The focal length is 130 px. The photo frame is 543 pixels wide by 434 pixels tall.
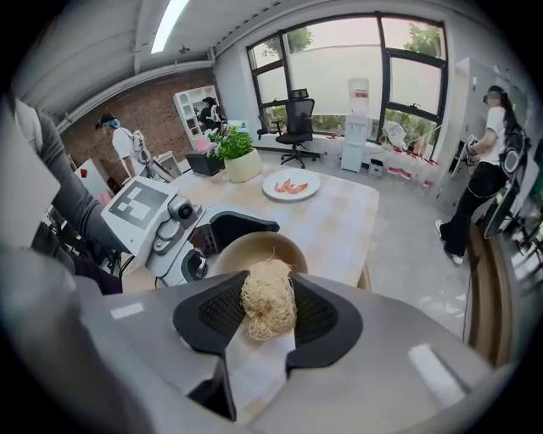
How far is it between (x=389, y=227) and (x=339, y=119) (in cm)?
191.3

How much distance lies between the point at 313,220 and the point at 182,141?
12.368 feet

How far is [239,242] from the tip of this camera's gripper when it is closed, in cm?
8.6

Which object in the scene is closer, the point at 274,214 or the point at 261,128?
the point at 274,214

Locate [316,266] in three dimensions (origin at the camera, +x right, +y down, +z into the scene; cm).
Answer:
(7.1, 8.4, 18.1)

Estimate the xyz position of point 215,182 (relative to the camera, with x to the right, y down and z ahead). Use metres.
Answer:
(-0.198, -0.106, 0.437)

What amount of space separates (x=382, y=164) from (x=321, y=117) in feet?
4.532

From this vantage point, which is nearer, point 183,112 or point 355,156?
point 355,156

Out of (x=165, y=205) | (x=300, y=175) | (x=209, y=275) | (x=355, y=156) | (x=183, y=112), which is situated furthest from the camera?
(x=183, y=112)

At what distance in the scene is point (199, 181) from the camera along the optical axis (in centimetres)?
47.4

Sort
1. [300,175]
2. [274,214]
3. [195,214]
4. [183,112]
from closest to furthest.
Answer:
[195,214], [274,214], [300,175], [183,112]

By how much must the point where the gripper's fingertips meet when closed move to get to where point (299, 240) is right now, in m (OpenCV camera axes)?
(0.057, -0.003, 0.114)

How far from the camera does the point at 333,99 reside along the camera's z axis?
5.294 ft

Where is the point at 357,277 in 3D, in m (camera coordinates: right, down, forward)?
(0.128, 0.097, 0.155)

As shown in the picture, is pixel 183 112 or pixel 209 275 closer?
pixel 209 275

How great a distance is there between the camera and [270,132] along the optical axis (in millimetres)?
2832

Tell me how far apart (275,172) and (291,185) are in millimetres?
107

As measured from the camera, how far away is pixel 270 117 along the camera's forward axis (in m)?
2.686

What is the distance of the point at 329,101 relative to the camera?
167.8 centimetres

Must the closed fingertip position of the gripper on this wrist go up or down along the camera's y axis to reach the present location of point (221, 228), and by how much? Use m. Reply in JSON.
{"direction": "up", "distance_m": 0.028}

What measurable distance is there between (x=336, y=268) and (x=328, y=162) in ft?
7.404

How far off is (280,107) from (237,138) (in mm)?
2916

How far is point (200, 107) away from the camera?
98.30 inches

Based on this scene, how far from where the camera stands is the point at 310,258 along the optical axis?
0.631 feet

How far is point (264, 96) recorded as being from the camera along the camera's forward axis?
237.6cm

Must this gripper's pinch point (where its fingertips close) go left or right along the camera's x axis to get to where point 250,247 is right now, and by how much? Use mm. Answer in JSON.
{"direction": "left", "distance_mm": 23}

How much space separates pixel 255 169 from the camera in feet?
1.342
